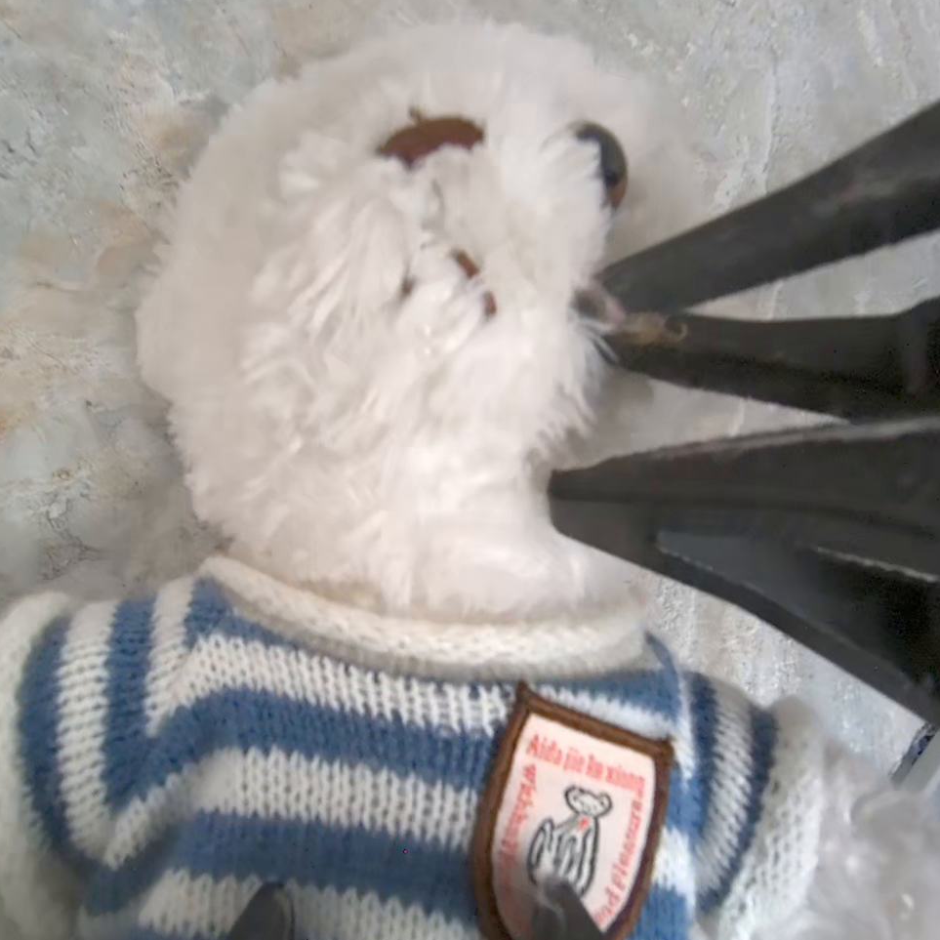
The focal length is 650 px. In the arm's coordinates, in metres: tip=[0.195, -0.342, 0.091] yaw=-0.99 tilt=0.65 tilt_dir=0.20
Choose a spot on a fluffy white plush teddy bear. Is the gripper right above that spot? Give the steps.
Fluffy white plush teddy bear: at (394, 715)
Where the gripper would land: (404, 919)
Gap right in the picture ≈ 0.000 m
Gap up in the picture ≈ 0.027 m
Picture right, in the arm's axes = (cos(yaw), sin(yaw)) = (cos(-0.99), sin(-0.99)) = (0.549, -0.836)
Picture up, in the arm's axes = (-sin(yaw), cos(yaw)) = (0.836, 0.549)
Move = gap right × picture right + gap up × picture up = 0.000 × (0.549, -0.836) + 0.027 × (0.836, 0.549) = (0.023, 0.015) m
Target = tip + move = (0.195, -0.342) + (0.023, 0.015) = (0.218, -0.327) m
Distance to move = √(0.023² + 0.015²) = 0.027 m
Lined up (within 0.02 m)? 0.027 ≥ 0.02, so no
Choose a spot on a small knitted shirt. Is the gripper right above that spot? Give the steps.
Small knitted shirt: at (224, 735)
Where the gripper would land: (404, 919)
Gap right in the picture ≈ -0.025 m
Gap up in the picture ≈ 0.024 m
Picture right, in the arm's axes = (cos(yaw), sin(yaw)) = (cos(-0.99), sin(-0.99)) = (0.549, -0.836)
Picture up, in the arm's axes = (-sin(yaw), cos(yaw)) = (0.836, 0.549)
Move = gap right × picture right + gap up × picture up = -0.025 × (0.549, -0.836) + 0.024 × (0.836, 0.549) = (0.006, 0.034) m
Target = tip + move = (0.195, -0.342) + (0.006, 0.034) = (0.201, -0.308) m
Distance to move = √(0.006² + 0.034²) = 0.035 m
Lined up (within 0.02 m)? 0.035 ≥ 0.02, so no
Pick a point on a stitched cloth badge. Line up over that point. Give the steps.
Stitched cloth badge: at (570, 812)
Where the gripper would land: (404, 919)
Gap right in the picture ≈ 0.025 m
Gap up in the picture ≈ 0.013 m
Picture right, in the arm's axes = (cos(yaw), sin(yaw)) = (cos(-0.99), sin(-0.99)) = (0.549, -0.836)
Picture up, in the arm's axes = (-sin(yaw), cos(yaw)) = (0.836, 0.549)
Move = gap right × picture right + gap up × picture up = 0.025 × (0.549, -0.836) + 0.013 × (0.836, 0.549) = (0.025, -0.014) m
Target = tip + move = (0.195, -0.342) + (0.025, -0.014) = (0.220, -0.356) m
Distance to move = √(0.025² + (-0.014)²) = 0.029 m
Lined up already (within 0.02 m)? 0.029 ≥ 0.02, so no
